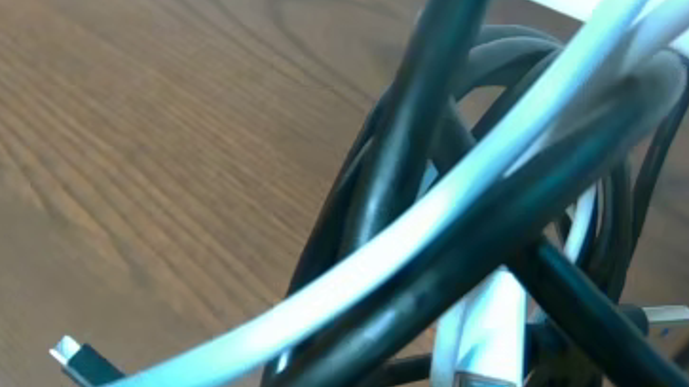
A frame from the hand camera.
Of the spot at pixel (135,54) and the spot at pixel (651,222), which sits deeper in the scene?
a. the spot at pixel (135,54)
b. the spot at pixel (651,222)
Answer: a
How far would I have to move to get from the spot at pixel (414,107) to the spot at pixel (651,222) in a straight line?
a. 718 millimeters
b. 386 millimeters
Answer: b
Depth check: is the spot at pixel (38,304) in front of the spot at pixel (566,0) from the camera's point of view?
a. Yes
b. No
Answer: a
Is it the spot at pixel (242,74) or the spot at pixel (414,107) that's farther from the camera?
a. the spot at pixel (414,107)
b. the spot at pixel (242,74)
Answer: b
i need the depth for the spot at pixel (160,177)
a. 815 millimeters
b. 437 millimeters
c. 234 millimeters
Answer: b
